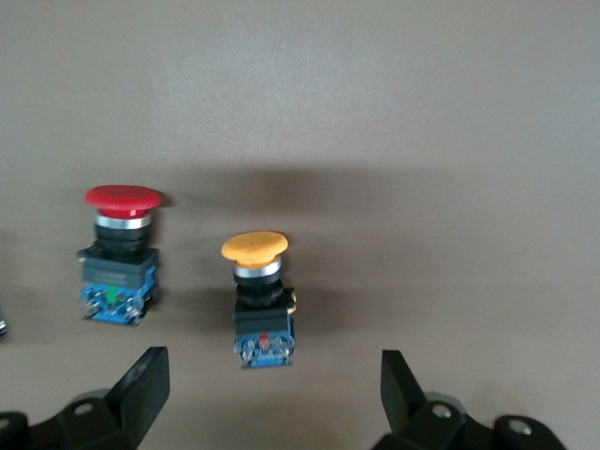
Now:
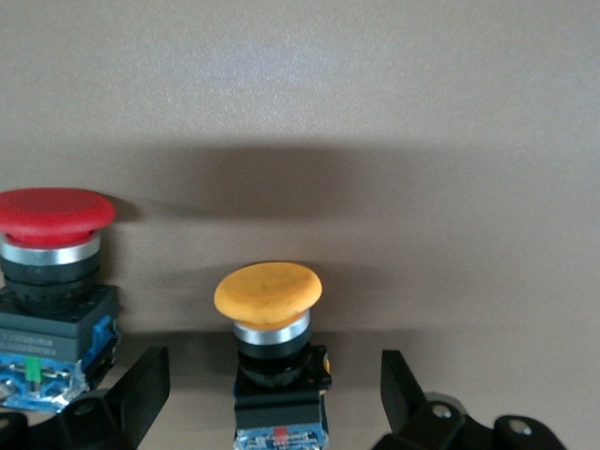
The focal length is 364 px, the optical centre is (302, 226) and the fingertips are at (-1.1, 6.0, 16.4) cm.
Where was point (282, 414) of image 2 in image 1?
[264, 324]
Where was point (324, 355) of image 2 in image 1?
[292, 292]
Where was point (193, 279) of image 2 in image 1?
[207, 244]
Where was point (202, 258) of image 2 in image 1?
[213, 229]
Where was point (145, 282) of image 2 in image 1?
[176, 246]
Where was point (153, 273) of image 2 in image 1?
[181, 240]
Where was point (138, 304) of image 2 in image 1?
[170, 260]
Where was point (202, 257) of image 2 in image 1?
[213, 229]
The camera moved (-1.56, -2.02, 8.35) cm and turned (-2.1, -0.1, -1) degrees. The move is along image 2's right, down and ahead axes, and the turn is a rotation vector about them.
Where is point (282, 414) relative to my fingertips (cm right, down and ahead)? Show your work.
Same point in image 1: (264, 324)
Lens distortion: small
Corrected for the turn = (264, 324) rotated by (2.1, 0.1, 1) degrees = (263, 309)
Parallax in y = 309 - 414 = -105 px
Pixels from centre = 309 - 226 = 83 px
Depth = (focal length · move down - pixels from centre · move ahead) / parallax = (364 · (-2.02) - 83 · 8.35) / (-105) = (-735.28 - 693.05) / (-105) = -1428.33 / (-105) = 13.6 cm
Right of the camera = (x - centre x) · depth / focal length = (282 - 302) · 13.6 / 364 = -0.7 cm
Down from the camera = (y - centre y) · depth / focal length = (414 - 226) · 13.6 / 364 = 7.0 cm
From the fingertips = (right, down, depth) - fingertips = (-0.7, 7.0, 13.6) - (-1.1, 6.0, 16.4) = (0.4, 1.0, -2.8) cm
Between the fingers? maybe
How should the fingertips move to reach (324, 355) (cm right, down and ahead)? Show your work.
Same point in image 1: (292, 292)
Lens distortion: small
Corrected for the turn = (292, 292) rotated by (2.1, 0.1, 1) degrees = (292, 278)
Parallax in y = 278 - 355 = -77 px
Pixels from centre = 278 - 226 = 52 px
Depth = (focal length · move down - pixels from centre · move ahead) / parallax = (364 · (-2.02) - 52 · 8.35) / (-77) = (-735.28 - 434.2) / (-77) = -1169.48 / (-77) = 15.2 cm
Right of the camera = (x - centre x) · depth / focal length = (324 - 302) · 15.2 / 364 = 0.9 cm
Down from the camera = (y - centre y) · depth / focal length = (355 - 226) · 15.2 / 364 = 5.4 cm
From the fingertips = (right, down, depth) - fingertips = (0.9, 5.4, 15.2) - (-1.1, 6.0, 16.4) = (2.0, -0.6, -1.2) cm
Between the fingers? maybe
